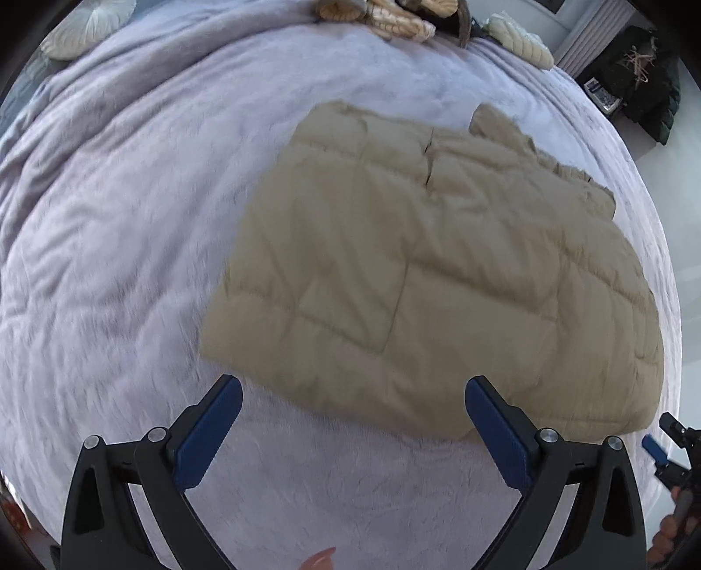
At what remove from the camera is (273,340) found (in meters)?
0.167

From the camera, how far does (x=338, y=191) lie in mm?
189

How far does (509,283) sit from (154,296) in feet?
0.893

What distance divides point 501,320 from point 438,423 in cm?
8.0

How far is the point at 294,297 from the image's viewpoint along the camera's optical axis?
0.173 metres

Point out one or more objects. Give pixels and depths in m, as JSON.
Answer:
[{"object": "tan quilted jacket", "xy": [437, 272], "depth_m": 0.171}]

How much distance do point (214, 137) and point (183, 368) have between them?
0.245 meters

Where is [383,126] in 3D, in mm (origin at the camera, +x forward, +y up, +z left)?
(206, 155, -29)

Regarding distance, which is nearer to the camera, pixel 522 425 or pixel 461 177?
pixel 522 425

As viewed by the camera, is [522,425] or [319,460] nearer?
[522,425]

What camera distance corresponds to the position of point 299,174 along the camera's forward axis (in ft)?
0.622

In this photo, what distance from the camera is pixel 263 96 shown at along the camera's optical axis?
26.0 cm

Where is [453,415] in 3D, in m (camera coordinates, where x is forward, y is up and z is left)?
(0.159, -0.078, -0.068)

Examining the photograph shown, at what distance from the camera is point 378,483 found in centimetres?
16.9

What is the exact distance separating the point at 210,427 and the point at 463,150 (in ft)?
0.895

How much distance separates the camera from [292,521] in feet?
0.496

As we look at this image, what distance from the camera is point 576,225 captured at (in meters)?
0.170
